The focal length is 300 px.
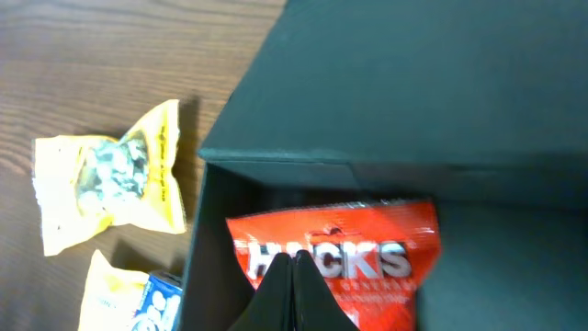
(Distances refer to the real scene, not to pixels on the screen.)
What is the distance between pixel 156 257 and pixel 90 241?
3.23 inches

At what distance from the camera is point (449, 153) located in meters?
0.12

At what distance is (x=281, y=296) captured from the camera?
0.221 feet

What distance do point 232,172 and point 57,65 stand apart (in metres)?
0.36

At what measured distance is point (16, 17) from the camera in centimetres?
44.0

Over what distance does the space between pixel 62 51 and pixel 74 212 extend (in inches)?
9.86

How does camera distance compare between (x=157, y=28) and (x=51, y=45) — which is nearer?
(x=157, y=28)

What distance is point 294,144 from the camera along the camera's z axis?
0.14 metres

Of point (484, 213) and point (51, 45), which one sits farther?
point (51, 45)

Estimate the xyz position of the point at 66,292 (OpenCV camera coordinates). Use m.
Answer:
(-0.206, 0.118, 0.271)

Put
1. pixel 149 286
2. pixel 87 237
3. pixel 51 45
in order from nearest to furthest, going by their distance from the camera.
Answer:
pixel 149 286
pixel 87 237
pixel 51 45

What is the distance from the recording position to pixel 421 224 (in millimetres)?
158

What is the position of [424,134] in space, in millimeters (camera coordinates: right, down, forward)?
(57, -13, 128)

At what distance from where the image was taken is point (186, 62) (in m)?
0.30

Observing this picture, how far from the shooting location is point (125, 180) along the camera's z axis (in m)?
0.23

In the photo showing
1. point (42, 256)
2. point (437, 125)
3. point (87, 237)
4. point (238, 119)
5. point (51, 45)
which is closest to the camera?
point (437, 125)

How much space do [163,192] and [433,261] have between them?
0.19m

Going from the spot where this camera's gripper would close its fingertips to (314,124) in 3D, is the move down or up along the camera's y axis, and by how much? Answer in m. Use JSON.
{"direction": "up", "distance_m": 0.054}

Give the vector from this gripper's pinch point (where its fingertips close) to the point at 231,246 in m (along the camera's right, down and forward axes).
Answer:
(-0.034, 0.013, 0.076)

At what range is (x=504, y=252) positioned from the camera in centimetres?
16.5

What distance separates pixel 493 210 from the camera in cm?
17.1

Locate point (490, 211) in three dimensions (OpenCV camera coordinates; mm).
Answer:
(115, 28, 171)

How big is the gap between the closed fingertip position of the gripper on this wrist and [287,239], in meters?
0.07

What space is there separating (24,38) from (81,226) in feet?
1.14

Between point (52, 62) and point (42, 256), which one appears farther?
point (52, 62)

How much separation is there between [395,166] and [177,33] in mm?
283

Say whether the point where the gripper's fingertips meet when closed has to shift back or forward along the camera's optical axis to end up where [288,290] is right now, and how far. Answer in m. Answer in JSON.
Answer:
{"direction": "back", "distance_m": 0.023}
